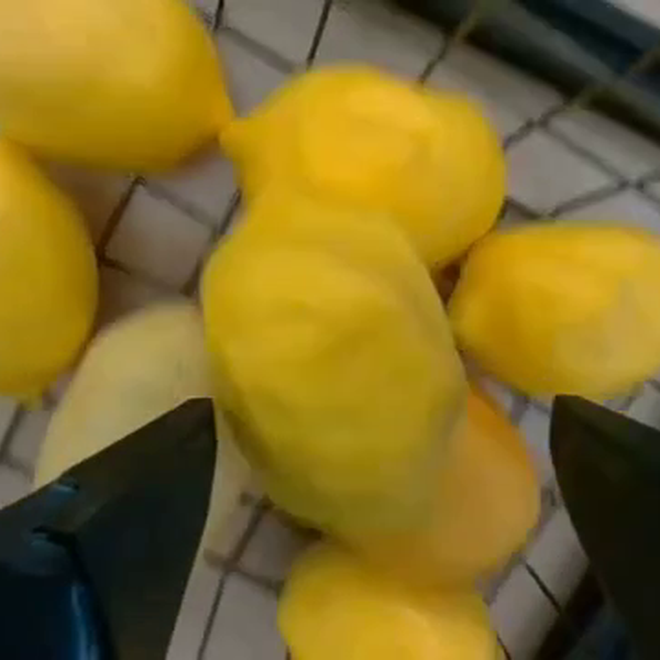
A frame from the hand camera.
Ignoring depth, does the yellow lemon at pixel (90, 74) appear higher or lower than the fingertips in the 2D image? Higher.
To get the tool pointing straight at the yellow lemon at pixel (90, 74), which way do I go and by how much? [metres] Left by 0.060 meters and up by 0.062 meters.
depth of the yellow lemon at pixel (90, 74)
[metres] Roughly 0.129 meters.
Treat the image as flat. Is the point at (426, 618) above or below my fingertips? Below.
